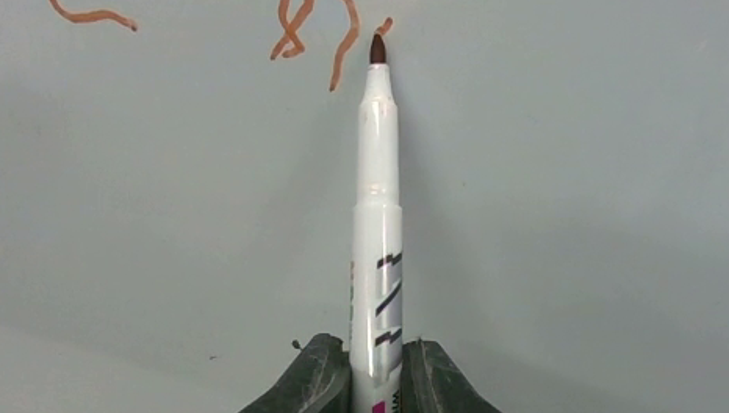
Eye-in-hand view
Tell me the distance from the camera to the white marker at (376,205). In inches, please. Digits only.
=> 5.1
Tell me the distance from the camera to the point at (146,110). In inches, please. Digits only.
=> 6.7
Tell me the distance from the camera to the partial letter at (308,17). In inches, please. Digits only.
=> 5.8
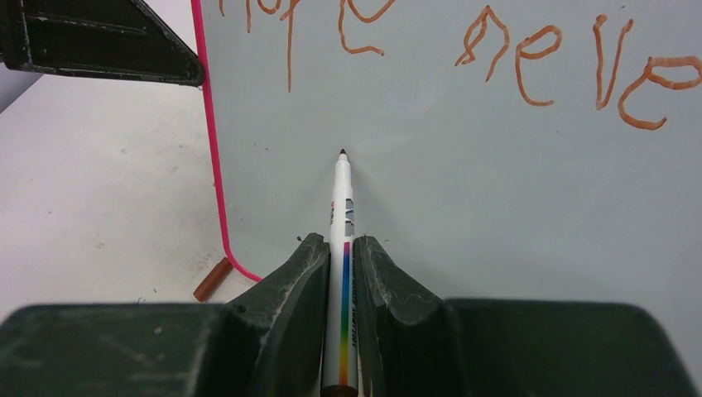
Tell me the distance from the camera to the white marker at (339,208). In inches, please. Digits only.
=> 6.2
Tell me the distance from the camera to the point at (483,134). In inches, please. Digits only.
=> 6.4
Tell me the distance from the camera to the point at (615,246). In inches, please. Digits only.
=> 6.3
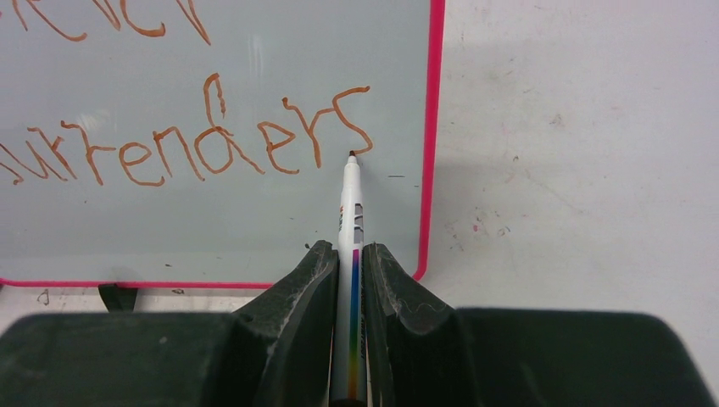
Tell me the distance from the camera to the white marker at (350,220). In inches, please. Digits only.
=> 5.7
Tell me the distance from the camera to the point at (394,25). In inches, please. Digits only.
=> 6.0
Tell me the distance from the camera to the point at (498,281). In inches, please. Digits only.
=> 10.8
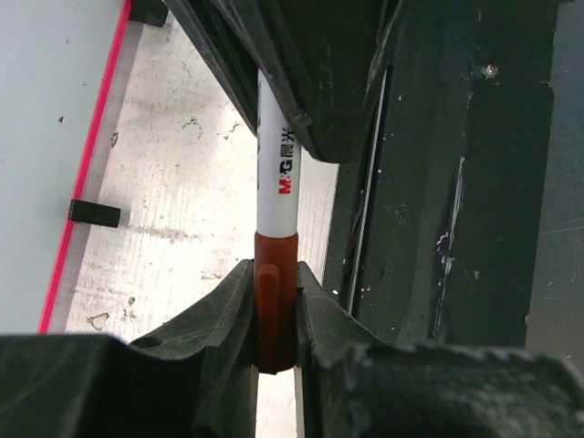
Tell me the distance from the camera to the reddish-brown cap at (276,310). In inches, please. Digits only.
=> 3.9
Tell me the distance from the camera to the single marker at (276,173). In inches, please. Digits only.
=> 3.5
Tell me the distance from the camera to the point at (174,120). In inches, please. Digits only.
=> 10.7
